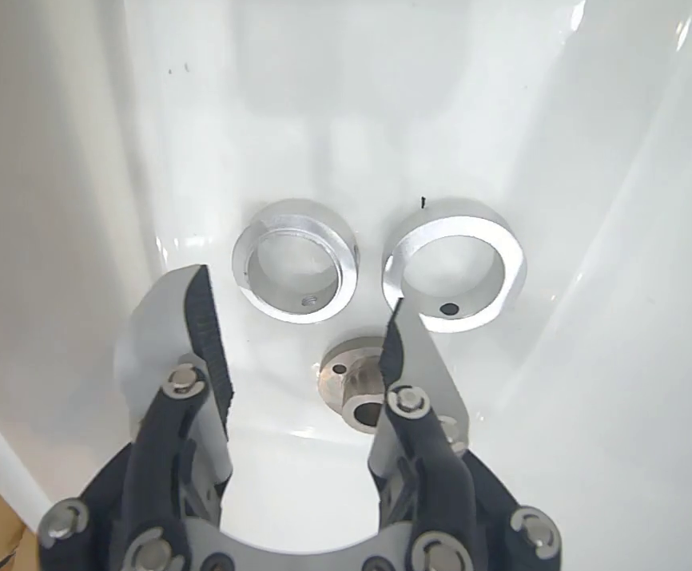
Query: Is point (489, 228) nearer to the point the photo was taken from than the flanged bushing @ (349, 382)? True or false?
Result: True.
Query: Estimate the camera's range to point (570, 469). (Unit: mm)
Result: Roughly 229 mm.
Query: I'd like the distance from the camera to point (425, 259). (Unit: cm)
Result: Roughly 15.7 cm.
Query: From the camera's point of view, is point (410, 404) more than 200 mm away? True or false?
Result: False.
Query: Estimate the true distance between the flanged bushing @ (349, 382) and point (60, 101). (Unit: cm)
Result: Roughly 15.6 cm.
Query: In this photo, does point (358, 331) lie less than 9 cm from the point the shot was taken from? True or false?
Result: False.
